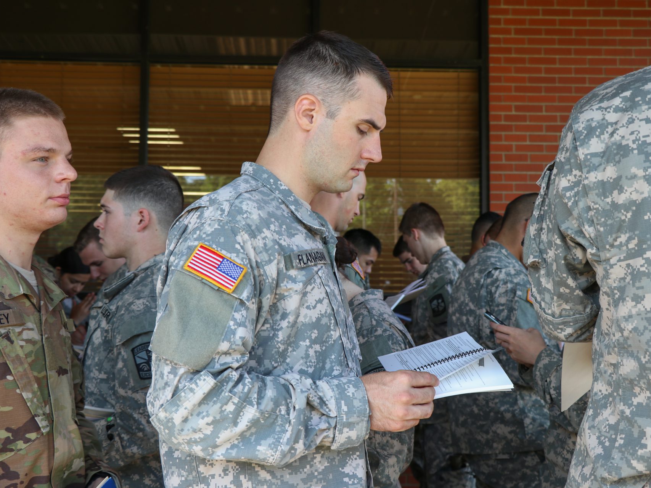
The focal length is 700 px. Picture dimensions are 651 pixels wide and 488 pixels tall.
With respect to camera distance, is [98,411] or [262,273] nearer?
[262,273]

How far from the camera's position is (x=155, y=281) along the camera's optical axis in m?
2.84

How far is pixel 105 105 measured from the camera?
18.9ft

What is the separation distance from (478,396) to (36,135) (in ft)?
8.93

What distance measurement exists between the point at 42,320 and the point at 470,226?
433 centimetres

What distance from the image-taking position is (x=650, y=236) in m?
1.46

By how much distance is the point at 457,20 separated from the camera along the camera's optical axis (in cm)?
579

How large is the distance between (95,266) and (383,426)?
13.2ft

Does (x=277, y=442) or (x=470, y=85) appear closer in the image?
(x=277, y=442)

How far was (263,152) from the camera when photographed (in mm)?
1808

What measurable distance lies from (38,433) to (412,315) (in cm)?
369

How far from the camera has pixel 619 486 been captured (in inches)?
57.7

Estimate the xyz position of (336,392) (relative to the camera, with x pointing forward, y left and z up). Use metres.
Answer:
(1.48, -0.02, -0.31)

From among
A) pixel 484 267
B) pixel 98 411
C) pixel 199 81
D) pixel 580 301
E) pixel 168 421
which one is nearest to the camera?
pixel 168 421

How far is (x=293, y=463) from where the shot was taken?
5.04ft

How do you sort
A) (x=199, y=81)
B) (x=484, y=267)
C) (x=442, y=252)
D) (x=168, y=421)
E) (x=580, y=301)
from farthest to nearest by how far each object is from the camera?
1. (x=199, y=81)
2. (x=442, y=252)
3. (x=484, y=267)
4. (x=580, y=301)
5. (x=168, y=421)

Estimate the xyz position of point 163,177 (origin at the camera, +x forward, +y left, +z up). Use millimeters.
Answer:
(3234, 744, 308)

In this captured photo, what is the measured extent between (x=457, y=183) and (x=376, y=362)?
3.70m

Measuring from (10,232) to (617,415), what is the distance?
1.63 metres

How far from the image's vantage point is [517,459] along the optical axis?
377 centimetres

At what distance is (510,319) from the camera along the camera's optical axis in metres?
3.49

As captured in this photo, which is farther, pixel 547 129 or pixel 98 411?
pixel 547 129

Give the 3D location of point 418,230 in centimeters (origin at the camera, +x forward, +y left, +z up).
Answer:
(518, -69, 10)
